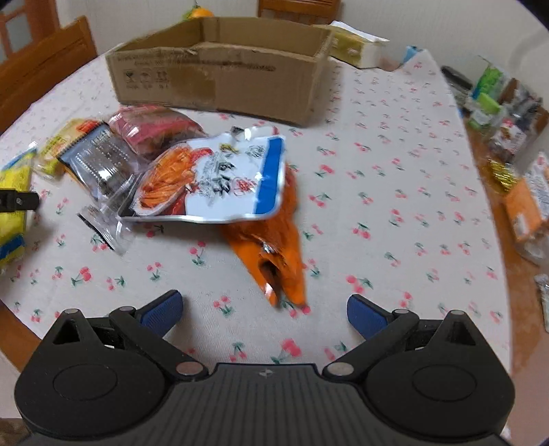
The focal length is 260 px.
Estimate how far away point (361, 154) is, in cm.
23.7
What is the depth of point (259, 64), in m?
0.199
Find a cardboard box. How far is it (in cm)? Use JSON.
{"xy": [250, 65], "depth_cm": 20.2}
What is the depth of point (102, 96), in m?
0.290
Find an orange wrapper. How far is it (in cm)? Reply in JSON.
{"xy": [266, 245], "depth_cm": 14.1}
